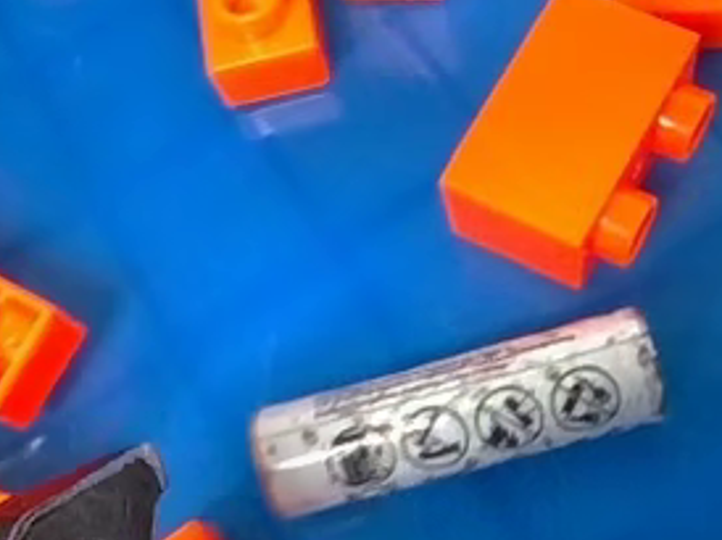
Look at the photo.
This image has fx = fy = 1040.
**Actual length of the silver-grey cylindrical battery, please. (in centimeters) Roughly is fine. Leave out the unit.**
5

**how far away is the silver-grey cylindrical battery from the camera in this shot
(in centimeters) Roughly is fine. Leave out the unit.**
12

